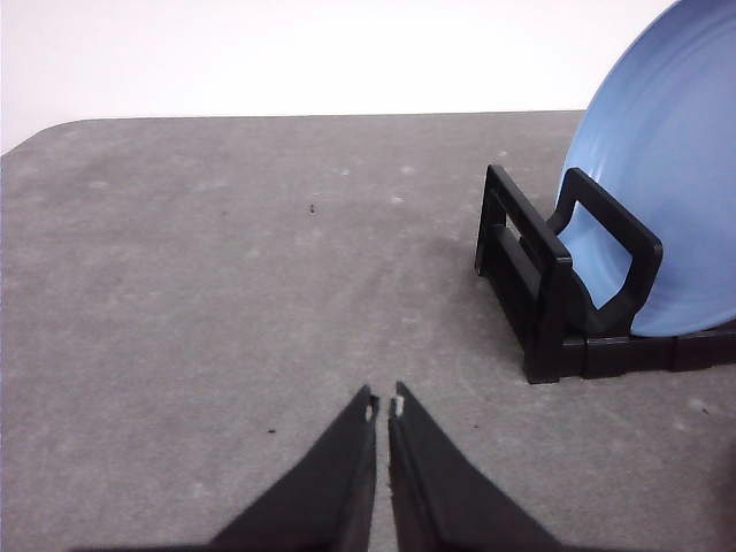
Prompt: Please determine how far apart the spot at (x=201, y=454) and the spot at (x=523, y=493) are.
A: 8.6 cm
B: 4.9 cm
C: 15.0 cm
D: 2.8 cm
Response: C

Prompt: Find the distance between the spot at (x=144, y=194) and the spot at (x=467, y=478).
A: 49.4 cm
B: 30.7 cm
C: 19.1 cm
Response: A

Prompt: How far away from the viewer does the spot at (x=467, y=478) sit?
A: 3.9 cm
B: 37.3 cm
C: 17.6 cm
D: 8.3 cm
Response: D

Prompt: Is the spot at (x=90, y=503) more in the foreground than the spot at (x=144, y=194)?
A: Yes
B: No
Response: A

Prompt: How far is the spot at (x=201, y=454) from me, looking through this camera?
A: 25.1 cm
B: 14.0 cm
C: 79.9 cm
D: 44.8 cm
Response: A

Prompt: Can you see whether the spot at (x=452, y=358) or the spot at (x=457, y=117) is farther from the camera?
A: the spot at (x=452, y=358)
B: the spot at (x=457, y=117)
Response: B

Prompt: So how far away from us is the spot at (x=523, y=493) in this picture?
A: 23.1 cm
B: 36.2 cm
C: 89.0 cm
D: 56.7 cm
Response: A

Prompt: What's the 3D distance the spot at (x=90, y=503) to the spot at (x=457, y=117)?
A: 125.7 cm
B: 60.3 cm
Response: B

